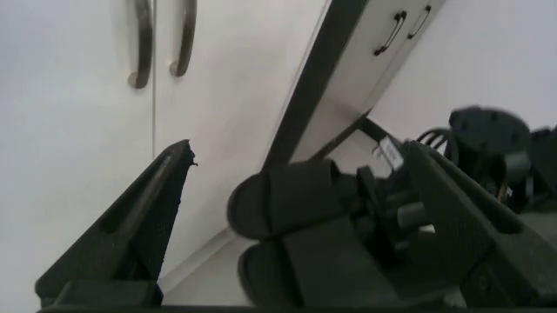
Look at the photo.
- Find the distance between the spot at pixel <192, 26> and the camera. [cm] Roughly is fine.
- 25 centimetres
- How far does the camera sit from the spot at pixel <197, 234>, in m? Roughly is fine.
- 0.66 metres
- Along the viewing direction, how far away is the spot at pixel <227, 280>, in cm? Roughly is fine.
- 72 centimetres
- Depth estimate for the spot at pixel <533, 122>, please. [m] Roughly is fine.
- 1.05 metres
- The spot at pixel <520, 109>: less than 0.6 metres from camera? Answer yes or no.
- No
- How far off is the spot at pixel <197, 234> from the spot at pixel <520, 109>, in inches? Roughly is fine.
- 49 inches
